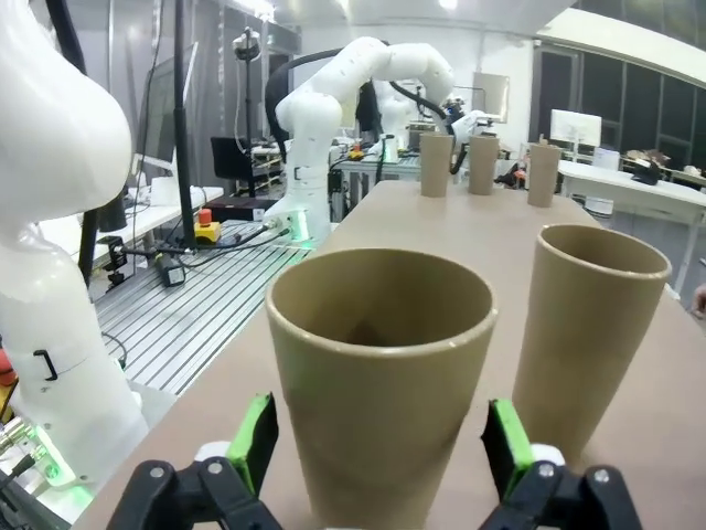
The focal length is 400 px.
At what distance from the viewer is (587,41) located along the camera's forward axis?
4104 mm

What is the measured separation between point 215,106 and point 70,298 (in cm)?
474.3

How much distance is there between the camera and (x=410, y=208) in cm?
89.2

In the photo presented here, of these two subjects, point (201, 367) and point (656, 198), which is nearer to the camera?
point (201, 367)

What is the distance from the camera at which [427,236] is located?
27.54 inches

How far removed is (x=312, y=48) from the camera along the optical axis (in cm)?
550.9

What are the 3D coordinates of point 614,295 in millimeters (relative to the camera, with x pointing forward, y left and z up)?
(166, -132, -7)

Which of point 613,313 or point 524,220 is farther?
point 524,220

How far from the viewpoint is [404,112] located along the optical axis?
7.856 feet

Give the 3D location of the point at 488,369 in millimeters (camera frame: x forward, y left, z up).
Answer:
(353, -131, -83)

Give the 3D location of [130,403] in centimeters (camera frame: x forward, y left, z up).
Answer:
(40.7, 26.3, -14.6)

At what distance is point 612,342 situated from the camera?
0.178 metres

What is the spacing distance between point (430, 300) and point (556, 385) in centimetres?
10.4

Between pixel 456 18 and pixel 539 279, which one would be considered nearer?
pixel 539 279

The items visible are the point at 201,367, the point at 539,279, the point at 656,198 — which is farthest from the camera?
the point at 656,198

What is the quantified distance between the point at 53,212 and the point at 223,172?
118.38 inches

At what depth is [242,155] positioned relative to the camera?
112.25 inches

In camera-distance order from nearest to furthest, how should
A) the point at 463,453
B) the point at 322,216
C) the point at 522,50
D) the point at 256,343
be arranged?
1. the point at 463,453
2. the point at 256,343
3. the point at 322,216
4. the point at 522,50

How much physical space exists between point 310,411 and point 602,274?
14.9cm

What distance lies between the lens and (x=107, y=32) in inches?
97.24

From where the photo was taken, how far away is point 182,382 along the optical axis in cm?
54.3

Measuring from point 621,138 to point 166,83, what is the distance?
6145mm

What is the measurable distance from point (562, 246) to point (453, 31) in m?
6.039
